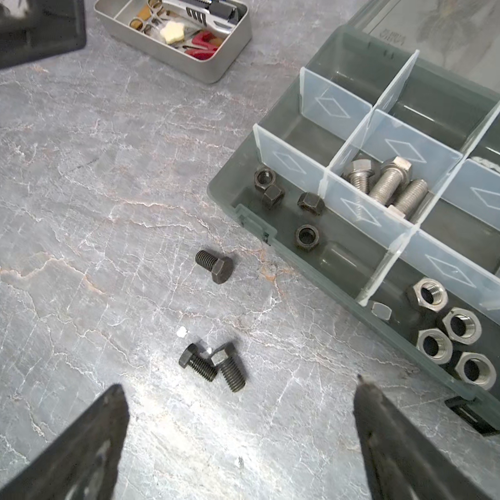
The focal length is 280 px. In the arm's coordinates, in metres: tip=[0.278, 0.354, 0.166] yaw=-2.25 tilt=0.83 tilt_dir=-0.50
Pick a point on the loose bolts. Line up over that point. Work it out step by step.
Loose bolts: at (216, 266)
Where the gripper would land: (271, 374)
Error right in the picture ≈ -0.045 m
Error up in the picture ≈ 0.082 m
Picture right, in the arm's axes = (cos(yaw), sin(yaw)) = (cos(-2.25), sin(-2.25)) = (-0.628, -0.778)
Picture up, in the arm's axes = (-sin(yaw), cos(yaw)) = (0.778, -0.628)
Move = error right × picture right + error up × picture up = -0.045 × (-0.628, -0.778) + 0.082 × (0.778, -0.628) = (0.092, -0.016) m
Goal = tip + move = (0.278, 0.354) + (0.092, -0.016) = (0.370, 0.338) m
Length of the move = √(0.092² + (-0.016)²) = 0.093 m
Lined up already (within 0.02 m)? 0.093 ≥ 0.02, so no
